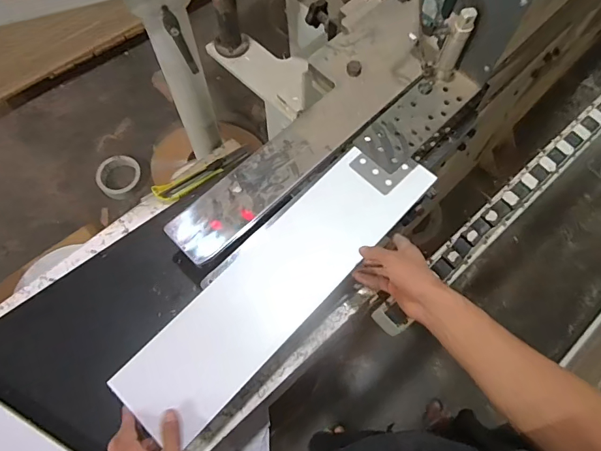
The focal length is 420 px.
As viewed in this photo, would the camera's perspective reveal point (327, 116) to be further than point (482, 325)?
Yes

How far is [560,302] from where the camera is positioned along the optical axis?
1502 mm

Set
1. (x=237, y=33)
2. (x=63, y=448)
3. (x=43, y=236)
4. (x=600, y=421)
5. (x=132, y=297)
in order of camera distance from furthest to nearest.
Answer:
(x=43, y=236) → (x=237, y=33) → (x=132, y=297) → (x=63, y=448) → (x=600, y=421)

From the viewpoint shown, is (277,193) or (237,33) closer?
(277,193)

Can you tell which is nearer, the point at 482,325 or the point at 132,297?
the point at 482,325

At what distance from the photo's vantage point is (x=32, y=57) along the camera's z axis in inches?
67.20

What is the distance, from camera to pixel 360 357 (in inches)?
56.77

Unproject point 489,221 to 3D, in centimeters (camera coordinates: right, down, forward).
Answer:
(30.3, -0.6, 67.7)

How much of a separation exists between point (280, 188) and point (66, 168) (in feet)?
4.591

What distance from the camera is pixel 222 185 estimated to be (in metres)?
0.683

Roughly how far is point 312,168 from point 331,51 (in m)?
0.244

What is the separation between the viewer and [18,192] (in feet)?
5.462

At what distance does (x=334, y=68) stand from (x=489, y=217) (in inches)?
14.58

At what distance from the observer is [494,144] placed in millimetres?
1589

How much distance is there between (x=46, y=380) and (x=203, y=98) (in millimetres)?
519

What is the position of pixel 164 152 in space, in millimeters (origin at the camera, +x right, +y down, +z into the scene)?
(-505, -269, 1576)

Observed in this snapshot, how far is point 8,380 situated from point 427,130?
29.85 inches

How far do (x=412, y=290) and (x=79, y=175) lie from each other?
160.7 cm

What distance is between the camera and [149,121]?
1.828m

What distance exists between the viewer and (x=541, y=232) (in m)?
1.606

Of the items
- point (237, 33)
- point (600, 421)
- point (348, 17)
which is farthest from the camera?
point (237, 33)

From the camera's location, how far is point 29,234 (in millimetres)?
1596

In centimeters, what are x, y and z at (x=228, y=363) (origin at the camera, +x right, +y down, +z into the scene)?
(-11.5, 22.2, 67.2)
